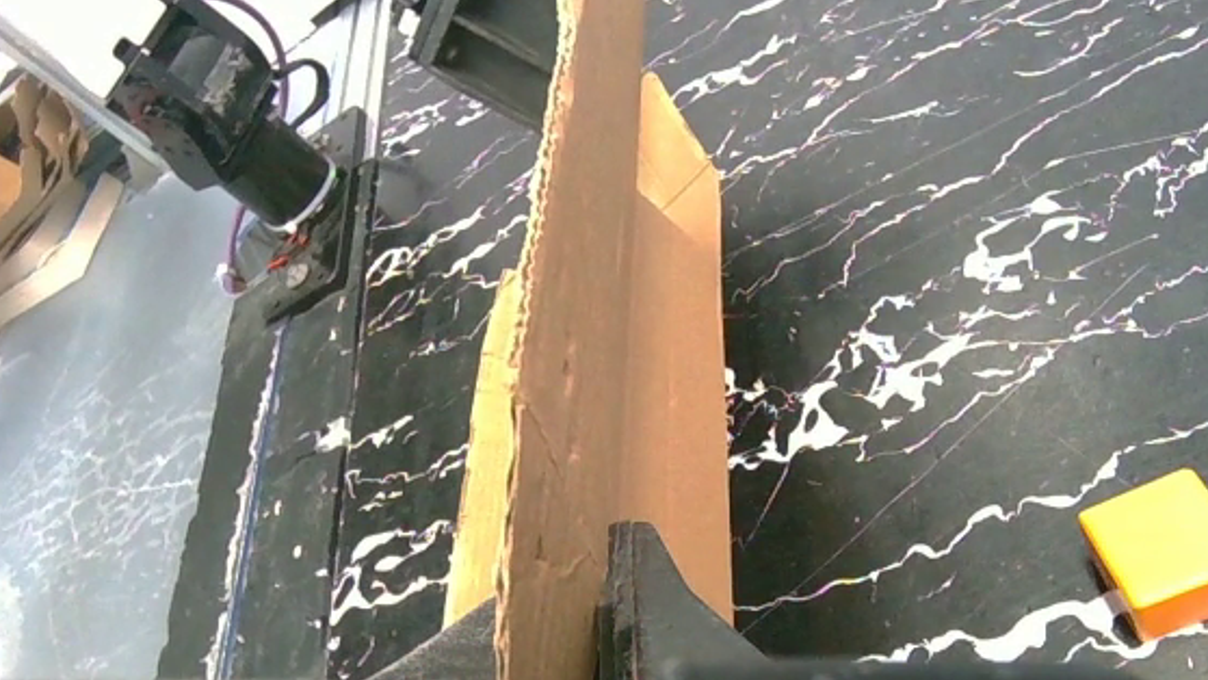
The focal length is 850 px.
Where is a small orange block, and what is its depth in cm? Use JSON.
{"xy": [1167, 551], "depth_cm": 20.3}
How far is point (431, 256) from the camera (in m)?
0.497
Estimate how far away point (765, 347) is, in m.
0.334
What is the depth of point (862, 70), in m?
0.381
